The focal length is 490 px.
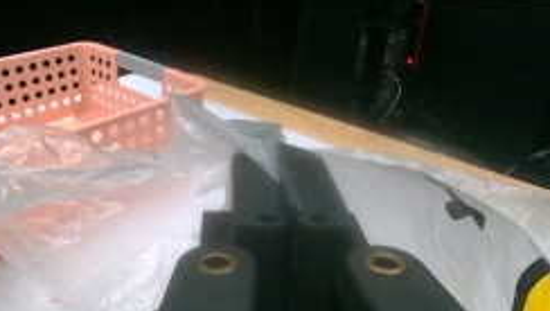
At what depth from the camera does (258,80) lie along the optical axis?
163.7cm

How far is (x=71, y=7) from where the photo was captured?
1129 millimetres

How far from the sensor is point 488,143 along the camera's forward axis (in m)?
1.842

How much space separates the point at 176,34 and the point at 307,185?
1403 millimetres

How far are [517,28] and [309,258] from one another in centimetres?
183.0

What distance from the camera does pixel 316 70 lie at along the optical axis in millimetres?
1766

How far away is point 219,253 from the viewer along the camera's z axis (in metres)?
0.074

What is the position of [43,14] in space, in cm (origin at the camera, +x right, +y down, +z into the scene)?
(-52.3, -31.9, 107.6)

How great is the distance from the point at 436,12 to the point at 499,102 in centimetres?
41.4

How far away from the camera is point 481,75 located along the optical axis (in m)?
1.814

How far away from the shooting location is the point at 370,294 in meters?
0.067

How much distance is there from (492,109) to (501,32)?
26.2 centimetres

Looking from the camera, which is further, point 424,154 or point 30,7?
point 30,7

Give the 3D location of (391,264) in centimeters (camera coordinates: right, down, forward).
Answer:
(1.7, 1.7, 7.5)

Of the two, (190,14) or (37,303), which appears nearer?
(37,303)

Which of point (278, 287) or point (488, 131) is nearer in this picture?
point (278, 287)

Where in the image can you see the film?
(59,183)

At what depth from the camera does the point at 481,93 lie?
5.989ft
